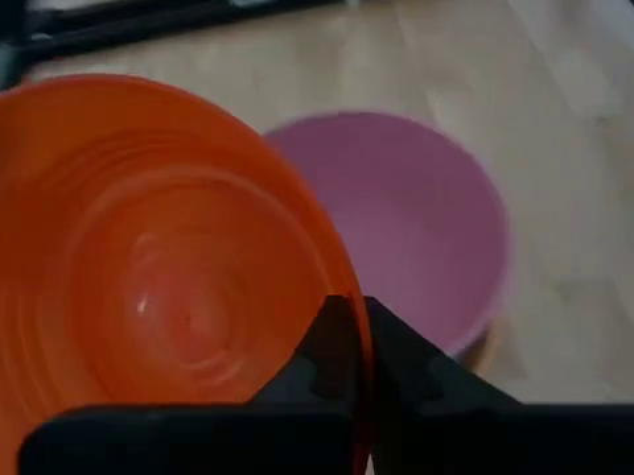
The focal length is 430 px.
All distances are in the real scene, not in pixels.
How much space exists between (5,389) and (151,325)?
0.163 feet

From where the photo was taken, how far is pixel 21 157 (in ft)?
0.424

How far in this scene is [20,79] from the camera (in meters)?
0.557

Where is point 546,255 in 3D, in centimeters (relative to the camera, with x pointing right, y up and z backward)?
(18.5, -1.4, -34.2)

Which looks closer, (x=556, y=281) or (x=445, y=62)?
(x=556, y=281)

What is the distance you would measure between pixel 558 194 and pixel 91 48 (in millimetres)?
591

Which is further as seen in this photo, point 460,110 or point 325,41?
point 325,41

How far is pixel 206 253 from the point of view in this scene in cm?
14.3

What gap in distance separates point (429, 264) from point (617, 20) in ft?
1.430

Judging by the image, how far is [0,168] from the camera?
0.129 metres

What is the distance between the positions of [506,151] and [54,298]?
1.257ft

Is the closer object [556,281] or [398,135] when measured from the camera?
[398,135]

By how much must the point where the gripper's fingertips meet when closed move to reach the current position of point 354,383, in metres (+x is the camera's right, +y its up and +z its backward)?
(-0.005, -0.002, 0.044)

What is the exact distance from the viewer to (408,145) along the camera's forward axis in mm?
244

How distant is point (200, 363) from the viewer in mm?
144

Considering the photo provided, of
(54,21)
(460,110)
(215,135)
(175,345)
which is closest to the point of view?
(215,135)

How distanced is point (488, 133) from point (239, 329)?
0.356 meters

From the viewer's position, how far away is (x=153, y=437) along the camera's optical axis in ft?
0.115

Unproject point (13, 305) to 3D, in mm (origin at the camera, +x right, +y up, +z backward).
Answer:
(-101, -23, -142)

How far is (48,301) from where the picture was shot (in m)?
0.145

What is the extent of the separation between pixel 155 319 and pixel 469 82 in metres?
0.420

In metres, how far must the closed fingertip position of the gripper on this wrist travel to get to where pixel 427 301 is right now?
0.138

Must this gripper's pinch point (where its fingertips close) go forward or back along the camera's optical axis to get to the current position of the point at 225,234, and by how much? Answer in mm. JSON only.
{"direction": "forward", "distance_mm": 30}

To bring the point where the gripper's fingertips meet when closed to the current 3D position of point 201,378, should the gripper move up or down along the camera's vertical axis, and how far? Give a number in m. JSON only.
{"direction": "down", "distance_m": 0.027}

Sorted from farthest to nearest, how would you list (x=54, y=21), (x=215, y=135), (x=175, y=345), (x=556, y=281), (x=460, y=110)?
(x=54, y=21)
(x=460, y=110)
(x=556, y=281)
(x=175, y=345)
(x=215, y=135)

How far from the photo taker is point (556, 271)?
335 mm

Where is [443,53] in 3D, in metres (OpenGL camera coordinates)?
(0.142, 0.207, -0.478)
